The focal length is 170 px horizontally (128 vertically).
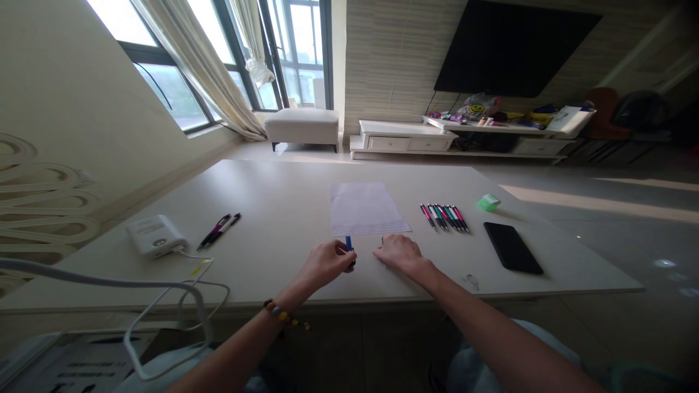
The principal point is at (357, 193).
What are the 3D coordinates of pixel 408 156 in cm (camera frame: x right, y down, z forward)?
(57.2, -55.2, 195.6)

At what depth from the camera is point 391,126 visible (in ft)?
6.15

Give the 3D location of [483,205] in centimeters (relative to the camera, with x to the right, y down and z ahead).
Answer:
(41.0, 5.2, 56.7)

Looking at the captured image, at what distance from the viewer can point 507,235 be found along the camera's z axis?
1.531 feet

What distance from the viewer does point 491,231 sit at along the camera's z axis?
0.48 m

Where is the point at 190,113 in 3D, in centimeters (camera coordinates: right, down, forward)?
(-140.9, -89.1, 145.1)

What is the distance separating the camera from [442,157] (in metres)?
1.94

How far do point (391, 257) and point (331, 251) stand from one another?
4.49 inches

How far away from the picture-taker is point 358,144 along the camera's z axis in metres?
1.89

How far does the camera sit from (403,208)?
21.85 inches

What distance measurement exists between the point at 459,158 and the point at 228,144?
8.201ft

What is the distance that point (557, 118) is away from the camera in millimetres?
1737

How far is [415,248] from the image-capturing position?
0.34 metres

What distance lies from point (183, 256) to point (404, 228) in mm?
504

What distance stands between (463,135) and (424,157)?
1.648 feet

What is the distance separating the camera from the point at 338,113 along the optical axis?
2.10 metres

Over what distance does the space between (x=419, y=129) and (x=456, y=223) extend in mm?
1779
